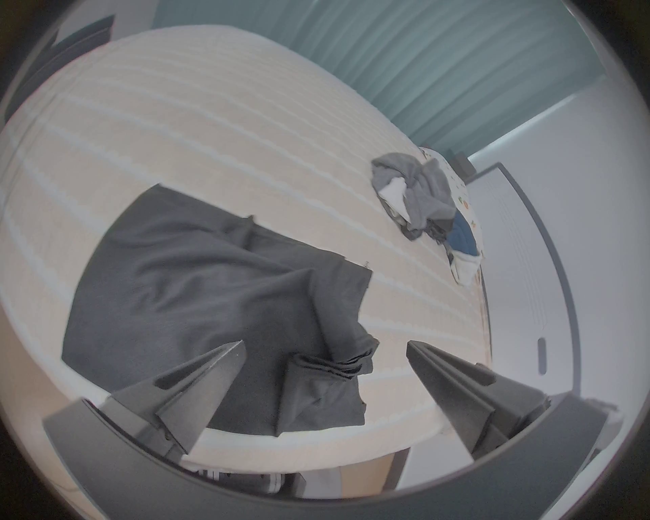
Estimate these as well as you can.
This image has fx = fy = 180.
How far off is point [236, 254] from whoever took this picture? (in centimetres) 15 cm
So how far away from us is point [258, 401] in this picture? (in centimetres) 12 cm
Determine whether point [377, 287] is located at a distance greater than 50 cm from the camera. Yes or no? No
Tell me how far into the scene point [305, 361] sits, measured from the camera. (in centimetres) 15 cm
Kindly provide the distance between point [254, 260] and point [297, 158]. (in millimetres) 203 mm
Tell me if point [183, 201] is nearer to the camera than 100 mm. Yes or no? No
